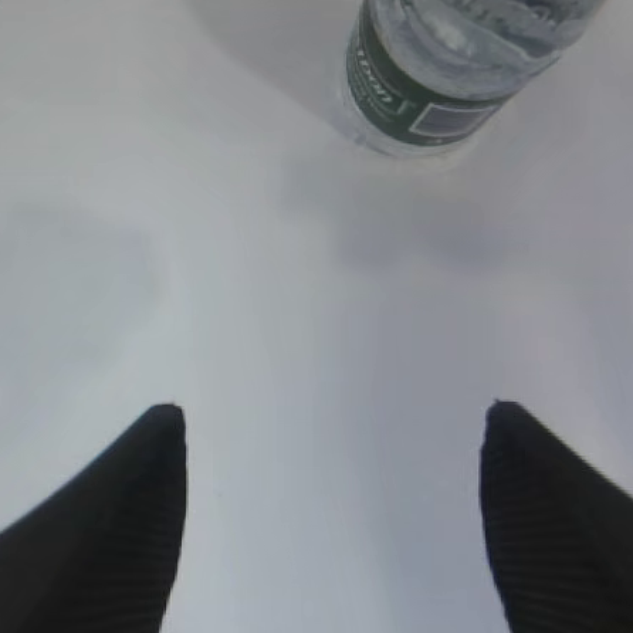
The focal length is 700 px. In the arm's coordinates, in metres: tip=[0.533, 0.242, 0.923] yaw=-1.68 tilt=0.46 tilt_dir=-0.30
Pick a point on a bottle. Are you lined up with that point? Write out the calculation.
Bottle: at (457, 29)
Where the gripper would land: (293, 385)
Gap right in the picture: about 0.033 m
Gap up in the picture: about 0.093 m
Picture right, in the arm's axes = (cos(yaw), sin(yaw)) = (cos(-1.68), sin(-1.68)) = (-0.109, -0.994)
Picture up, in the arm's axes = (-sin(yaw), cos(yaw)) = (0.994, -0.109)
Move = gap right * picture right + gap up * picture up = 0.033 * (-0.109, -0.994) + 0.093 * (0.994, -0.109) = (0.089, -0.043) m
Target = tip + move = (0.533, 0.242) + (0.089, -0.043) = (0.622, 0.199) m
Length of the move = sqrt(0.089^2 + (-0.043)^2) = 0.099 m
Lined up (within 0.02 m)? 0.099 >= 0.02, so no
